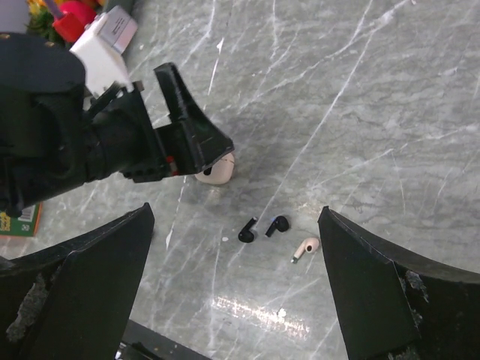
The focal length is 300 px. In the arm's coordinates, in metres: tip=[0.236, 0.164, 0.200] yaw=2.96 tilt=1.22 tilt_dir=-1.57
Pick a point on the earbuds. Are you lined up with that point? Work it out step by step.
Earbuds: at (276, 223)
Going straight down, the gripper lands at: (323, 244)
Error right in the image ~ -0.048 m
Error up in the image ~ 0.023 m
Image right, in the arm's axes = (cos(yaw), sin(yaw)) = (cos(2.96), sin(2.96)) = (-0.984, 0.181)
Image up, in the arm's axes = (-sin(yaw), cos(yaw)) = (-0.181, -0.984)
Move = error right * image right + error up * image up = -0.048 * (-0.984, 0.181) + 0.023 * (-0.181, -0.984) = (0.043, -0.031) m
New position = tip + move = (0.236, 0.164) + (0.043, -0.031) = (0.279, 0.133) m
Distance to move = sqrt(0.043**2 + (-0.031)**2) = 0.053 m
Lined up (within 0.02 m)? 0.053 >= 0.02, so no
